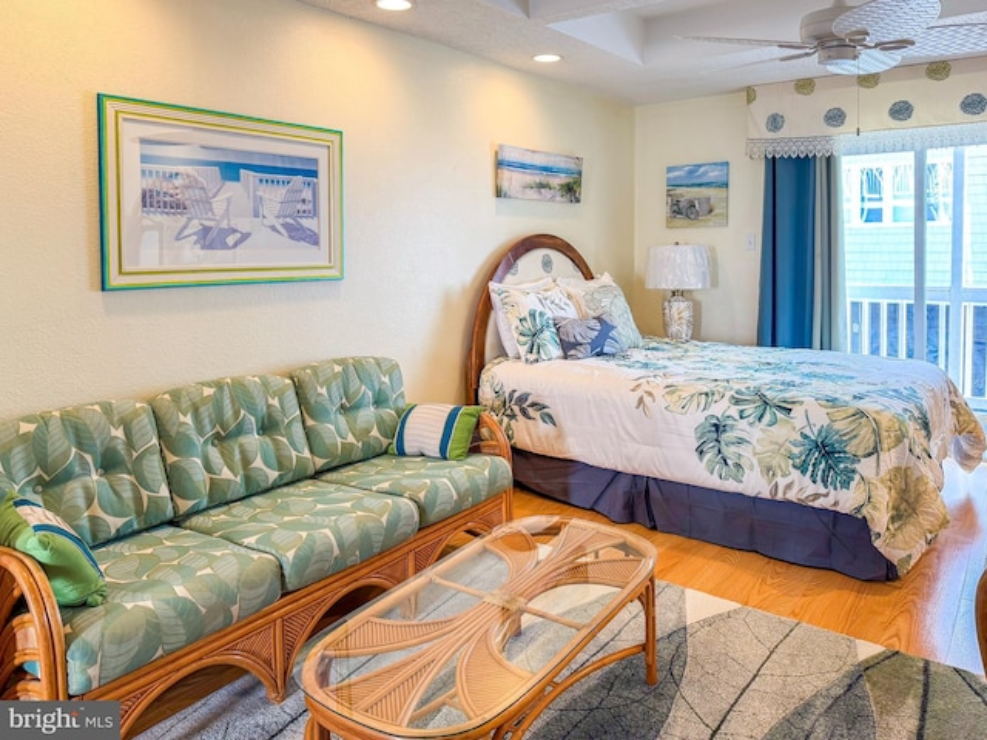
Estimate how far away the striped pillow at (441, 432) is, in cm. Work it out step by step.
Endpoints: (396, 427), (474, 433)
Physical size ≈ 32.3 cm
Size in the image = √((474 − 396)² + (433 − 427)²) = 78 px
Focal length ≈ 770 px
Distance = focal length × physical size ÷ size in the image = 770 × 32.3 ÷ 78 = 318.9 cm
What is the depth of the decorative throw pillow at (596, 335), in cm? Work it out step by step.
Endpoints: (559, 340), (622, 337)
Physical size ≈ 34.4 cm
Size in the image = √((622 − 559)² + (340 − 337)²) = 63 px
Distance = focal length × physical size ÷ size in the image = 770 × 34.4 ÷ 63 = 420.4 cm
